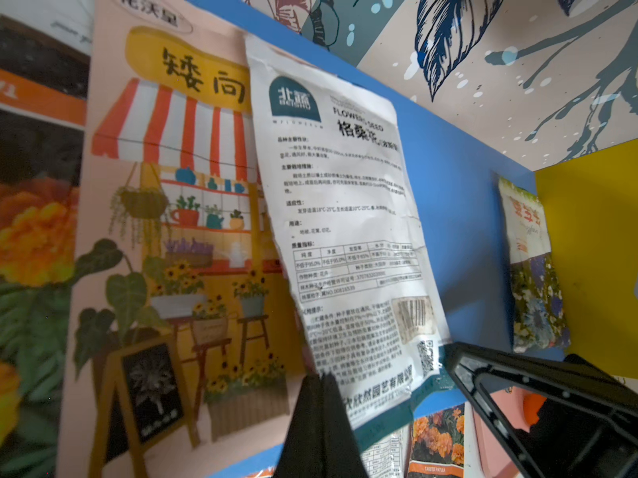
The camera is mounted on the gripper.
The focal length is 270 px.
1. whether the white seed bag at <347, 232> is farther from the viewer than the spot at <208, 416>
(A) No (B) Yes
B
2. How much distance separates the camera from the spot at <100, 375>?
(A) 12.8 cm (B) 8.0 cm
B
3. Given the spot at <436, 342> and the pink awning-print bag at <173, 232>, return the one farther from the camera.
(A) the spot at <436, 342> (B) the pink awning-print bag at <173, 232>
A
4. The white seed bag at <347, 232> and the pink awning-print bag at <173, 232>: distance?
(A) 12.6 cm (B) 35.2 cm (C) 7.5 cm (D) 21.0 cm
C
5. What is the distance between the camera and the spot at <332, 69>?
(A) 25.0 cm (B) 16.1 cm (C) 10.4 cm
B
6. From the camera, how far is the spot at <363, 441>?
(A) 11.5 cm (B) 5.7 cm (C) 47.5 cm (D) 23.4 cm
A
